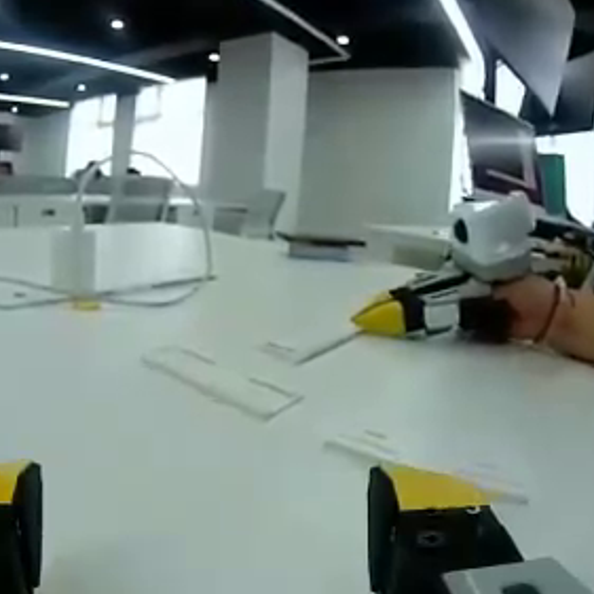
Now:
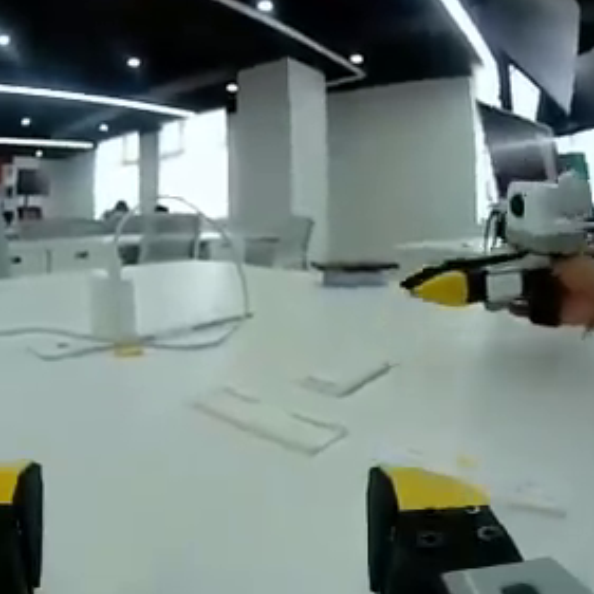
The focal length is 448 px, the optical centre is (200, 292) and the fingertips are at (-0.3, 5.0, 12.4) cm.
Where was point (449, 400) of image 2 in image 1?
[410, 379]
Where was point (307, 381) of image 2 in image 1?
[267, 346]
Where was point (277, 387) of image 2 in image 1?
[237, 352]
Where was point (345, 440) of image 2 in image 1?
[300, 406]
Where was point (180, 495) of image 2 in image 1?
[130, 453]
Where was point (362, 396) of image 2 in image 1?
[321, 364]
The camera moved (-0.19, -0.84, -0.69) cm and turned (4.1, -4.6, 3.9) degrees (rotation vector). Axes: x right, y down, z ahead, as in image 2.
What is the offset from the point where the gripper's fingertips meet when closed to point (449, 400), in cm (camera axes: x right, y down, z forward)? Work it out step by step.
Same point in image 1: (410, 379)
Lens distortion: too large to triangulate
Estimated depth ≈ 29.3 cm
Right of the camera ≈ 18.7 cm
Down from the camera ≈ 8.2 cm
From the fingertips = (right, down, depth) - fingertips = (18.7, 8.2, 29.3) - (-0.3, 5.0, 12.4) = (19.0, 3.2, 16.9) cm
Is that point where the fingertips would close? no
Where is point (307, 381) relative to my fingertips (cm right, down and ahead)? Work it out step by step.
Same point in image 1: (267, 346)
Lens distortion: small
Without the rotation = (267, 346) rotated by (-4.1, 4.6, -3.9) degrees = (310, 374)
Parallax in y = 374 - 381 = -7 px, too small to triangulate
Estimated depth ≈ 34.8 cm
Right of the camera ≈ 8.6 cm
Down from the camera ≈ 7.2 cm
From the fingertips = (right, down, depth) - fingertips = (8.6, 7.2, 34.8) - (-0.3, 5.0, 12.4) = (8.9, 2.2, 22.4) cm
Is that point where the fingertips would close? no
